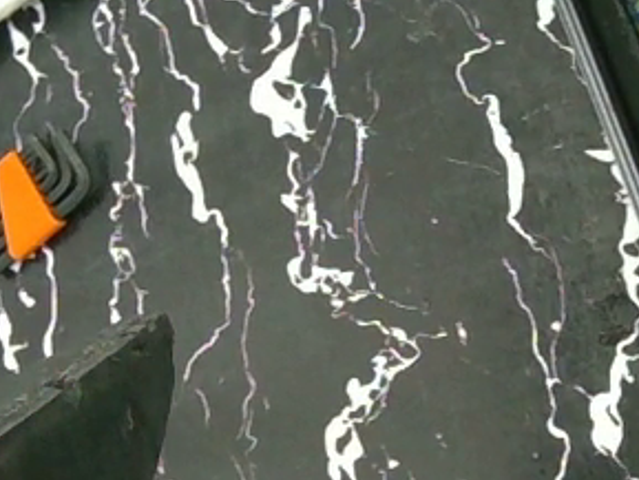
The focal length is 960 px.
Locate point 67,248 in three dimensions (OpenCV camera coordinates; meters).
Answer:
(-0.116, 0.004, 0.473)

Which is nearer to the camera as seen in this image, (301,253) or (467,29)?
(467,29)

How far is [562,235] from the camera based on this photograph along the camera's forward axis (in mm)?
337

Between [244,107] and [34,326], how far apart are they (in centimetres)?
15.1

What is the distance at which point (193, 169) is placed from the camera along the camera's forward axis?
43.7 cm

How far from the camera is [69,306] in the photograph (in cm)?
46.7

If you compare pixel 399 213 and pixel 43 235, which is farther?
pixel 43 235

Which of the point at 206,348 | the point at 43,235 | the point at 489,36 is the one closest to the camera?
the point at 489,36

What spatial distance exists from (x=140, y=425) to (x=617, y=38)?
0.716 ft

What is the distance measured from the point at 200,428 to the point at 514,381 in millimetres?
144

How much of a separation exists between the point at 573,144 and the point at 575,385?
87 millimetres

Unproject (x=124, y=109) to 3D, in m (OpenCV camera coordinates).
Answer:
(-0.088, -0.061, 0.465)

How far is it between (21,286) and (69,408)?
0.386 meters

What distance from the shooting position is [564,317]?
333 mm

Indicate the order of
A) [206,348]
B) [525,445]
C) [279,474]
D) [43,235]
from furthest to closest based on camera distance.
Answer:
[43,235], [206,348], [279,474], [525,445]

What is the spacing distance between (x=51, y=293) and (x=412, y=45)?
0.213 metres

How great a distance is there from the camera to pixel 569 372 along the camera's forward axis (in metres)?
0.329

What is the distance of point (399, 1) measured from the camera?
389 millimetres

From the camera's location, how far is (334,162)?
0.396 m

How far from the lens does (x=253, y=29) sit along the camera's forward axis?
429mm

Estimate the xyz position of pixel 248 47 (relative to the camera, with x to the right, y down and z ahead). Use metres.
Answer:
(-0.029, -0.085, 0.429)

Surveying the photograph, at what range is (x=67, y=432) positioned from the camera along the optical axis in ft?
0.385

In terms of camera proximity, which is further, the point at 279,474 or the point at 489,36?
the point at 279,474
